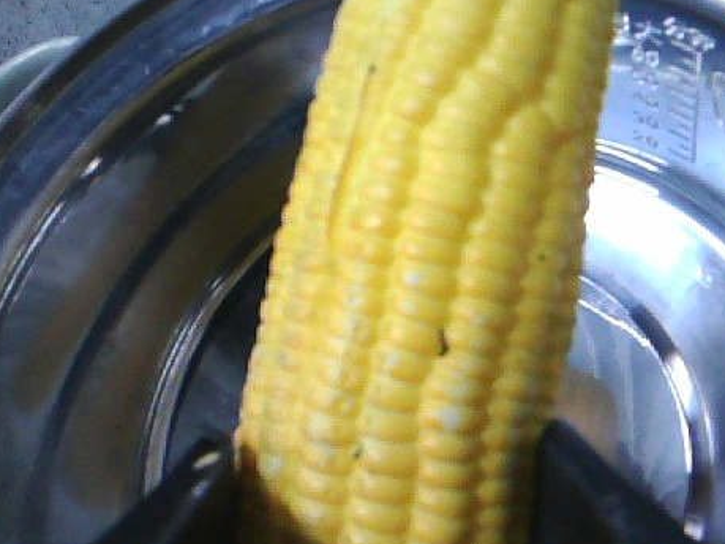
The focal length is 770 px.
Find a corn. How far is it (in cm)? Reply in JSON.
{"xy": [408, 361], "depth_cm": 10.2}
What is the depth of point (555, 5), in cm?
10.6
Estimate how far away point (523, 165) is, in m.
0.105
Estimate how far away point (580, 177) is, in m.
0.110
